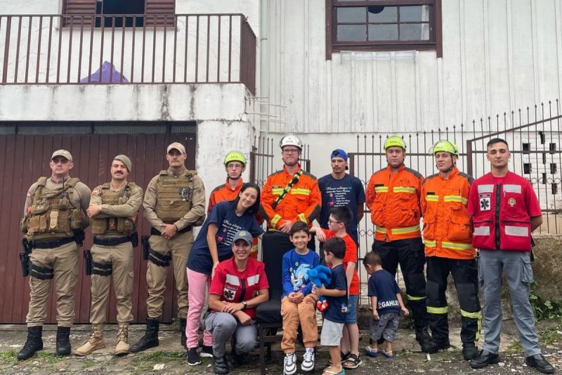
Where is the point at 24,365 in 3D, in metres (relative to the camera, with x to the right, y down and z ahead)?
(-2.72, 1.88, 4.13)

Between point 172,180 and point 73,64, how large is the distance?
3.89m

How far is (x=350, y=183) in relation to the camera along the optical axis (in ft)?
14.7

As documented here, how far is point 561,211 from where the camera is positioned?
5.53 meters

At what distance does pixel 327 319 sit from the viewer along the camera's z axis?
357cm

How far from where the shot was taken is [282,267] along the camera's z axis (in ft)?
12.7

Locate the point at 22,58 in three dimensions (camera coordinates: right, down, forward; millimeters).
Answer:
(-4642, -2305, 6992)

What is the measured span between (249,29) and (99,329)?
4742 millimetres

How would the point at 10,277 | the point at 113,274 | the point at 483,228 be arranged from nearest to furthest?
1. the point at 483,228
2. the point at 113,274
3. the point at 10,277

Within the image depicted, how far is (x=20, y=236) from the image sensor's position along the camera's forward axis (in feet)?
18.4

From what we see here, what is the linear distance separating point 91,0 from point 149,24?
1.37 meters

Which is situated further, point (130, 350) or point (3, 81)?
point (3, 81)

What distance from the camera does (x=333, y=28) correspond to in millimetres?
7402

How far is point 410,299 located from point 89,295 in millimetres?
4300

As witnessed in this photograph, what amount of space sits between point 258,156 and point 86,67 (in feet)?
11.7

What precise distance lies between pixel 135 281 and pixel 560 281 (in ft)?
18.3

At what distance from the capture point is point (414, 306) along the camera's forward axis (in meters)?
4.25

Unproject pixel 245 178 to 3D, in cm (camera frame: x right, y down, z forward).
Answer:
(-48, -12, 525)

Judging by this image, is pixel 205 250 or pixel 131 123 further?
pixel 131 123

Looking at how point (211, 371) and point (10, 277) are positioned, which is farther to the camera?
point (10, 277)

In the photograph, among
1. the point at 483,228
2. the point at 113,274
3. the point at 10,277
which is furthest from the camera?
the point at 10,277

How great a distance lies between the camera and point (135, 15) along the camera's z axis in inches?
227

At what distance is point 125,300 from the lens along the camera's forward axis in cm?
445
